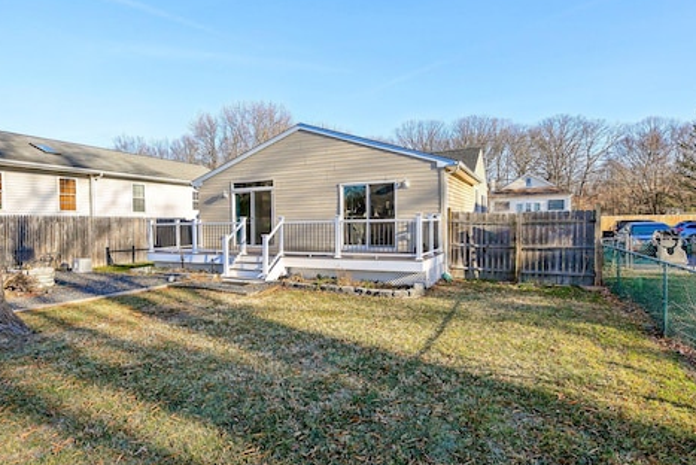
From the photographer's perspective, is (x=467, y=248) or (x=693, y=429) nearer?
(x=693, y=429)

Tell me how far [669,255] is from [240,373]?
15.1m

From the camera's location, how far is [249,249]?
1208cm

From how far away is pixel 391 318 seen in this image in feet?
22.9

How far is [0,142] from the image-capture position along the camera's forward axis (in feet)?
47.9

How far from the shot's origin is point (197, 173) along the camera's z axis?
22866 millimetres

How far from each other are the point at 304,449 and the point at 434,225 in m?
8.39

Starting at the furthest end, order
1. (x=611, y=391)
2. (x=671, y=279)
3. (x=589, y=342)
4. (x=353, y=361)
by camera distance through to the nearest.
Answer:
(x=671, y=279), (x=589, y=342), (x=353, y=361), (x=611, y=391)

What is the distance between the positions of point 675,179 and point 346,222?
32274 mm

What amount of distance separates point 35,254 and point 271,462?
1404 centimetres

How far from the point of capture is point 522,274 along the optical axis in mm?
11062

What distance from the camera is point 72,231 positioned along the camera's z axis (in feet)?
46.5

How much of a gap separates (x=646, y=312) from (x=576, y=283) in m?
3.06

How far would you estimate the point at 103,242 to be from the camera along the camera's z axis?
50.4 ft

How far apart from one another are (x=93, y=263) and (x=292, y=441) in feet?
47.6

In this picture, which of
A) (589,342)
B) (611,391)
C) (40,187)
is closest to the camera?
(611,391)

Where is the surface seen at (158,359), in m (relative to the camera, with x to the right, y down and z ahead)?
(-2.22, 1.49, 4.79)

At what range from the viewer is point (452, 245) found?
38.0 feet

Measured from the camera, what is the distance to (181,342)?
550cm

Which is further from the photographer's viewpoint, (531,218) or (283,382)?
(531,218)

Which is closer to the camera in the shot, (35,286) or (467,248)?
(35,286)

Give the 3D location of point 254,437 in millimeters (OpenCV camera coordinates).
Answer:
(-704, 1516, 3105)

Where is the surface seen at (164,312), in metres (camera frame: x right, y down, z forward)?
(-3.28, 1.41, 7.26)
